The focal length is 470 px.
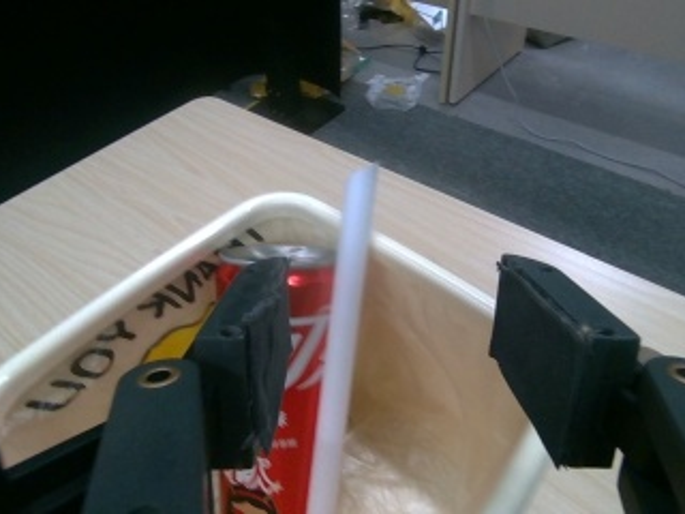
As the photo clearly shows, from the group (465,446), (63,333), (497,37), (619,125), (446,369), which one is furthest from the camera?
(497,37)

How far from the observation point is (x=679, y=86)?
1711mm

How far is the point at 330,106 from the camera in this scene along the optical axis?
5.626 feet

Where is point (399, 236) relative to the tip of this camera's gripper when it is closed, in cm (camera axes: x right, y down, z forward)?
(3.8, -2.6, 28.7)

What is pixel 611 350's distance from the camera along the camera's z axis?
68mm

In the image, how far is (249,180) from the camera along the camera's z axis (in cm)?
46.2

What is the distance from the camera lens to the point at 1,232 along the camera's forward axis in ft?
1.420

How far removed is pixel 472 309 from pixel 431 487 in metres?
0.136

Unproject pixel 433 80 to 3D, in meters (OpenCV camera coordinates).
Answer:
(0.361, -0.698, 1.830)

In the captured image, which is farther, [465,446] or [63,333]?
[465,446]

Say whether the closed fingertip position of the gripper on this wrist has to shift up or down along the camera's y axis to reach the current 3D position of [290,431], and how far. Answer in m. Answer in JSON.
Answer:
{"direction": "down", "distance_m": 0.063}

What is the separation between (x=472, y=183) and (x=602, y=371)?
4.644 feet

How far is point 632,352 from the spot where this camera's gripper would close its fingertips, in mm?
55

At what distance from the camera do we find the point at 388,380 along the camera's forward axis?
0.829 feet

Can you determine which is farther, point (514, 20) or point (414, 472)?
point (514, 20)

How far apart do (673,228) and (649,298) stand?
1.142 metres

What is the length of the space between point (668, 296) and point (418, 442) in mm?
224

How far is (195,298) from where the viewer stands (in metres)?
0.212

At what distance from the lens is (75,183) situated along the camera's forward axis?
0.476 m

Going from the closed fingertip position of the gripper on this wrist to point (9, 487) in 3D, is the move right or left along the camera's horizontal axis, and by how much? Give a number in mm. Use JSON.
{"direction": "left", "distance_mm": 51}

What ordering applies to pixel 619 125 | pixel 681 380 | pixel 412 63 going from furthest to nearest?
pixel 412 63 → pixel 619 125 → pixel 681 380

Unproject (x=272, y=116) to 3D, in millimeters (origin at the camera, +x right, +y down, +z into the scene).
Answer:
(-246, -498, 1654)

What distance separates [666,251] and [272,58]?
1300 mm

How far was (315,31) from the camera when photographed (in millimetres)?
1506

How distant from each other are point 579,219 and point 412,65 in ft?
3.293

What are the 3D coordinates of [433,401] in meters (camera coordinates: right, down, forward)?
(0.046, 0.073, 0.235)

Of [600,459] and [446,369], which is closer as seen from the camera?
[600,459]
